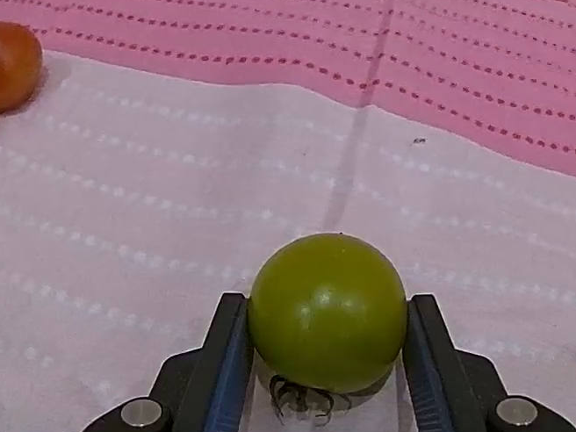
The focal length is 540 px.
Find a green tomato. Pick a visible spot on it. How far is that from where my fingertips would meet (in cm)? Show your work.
Where the fingertips would meet: at (330, 314), depth ≈ 12.9 cm
Green tomato: at (327, 316), depth ≈ 10.4 cm
Forward = object depth − fingertip depth = 10.4 − 12.9 = -2.5 cm
Right of the fingertips ≈ -0.1 cm
Down from the fingertips ≈ -0.7 cm
Distance = √(forward² + right² + down²) = √((-2.5)² + (-0.1)² + (-0.7)²) = 2.6 cm
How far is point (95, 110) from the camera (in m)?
0.183
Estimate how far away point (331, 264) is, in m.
0.110
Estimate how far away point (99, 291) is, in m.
0.136
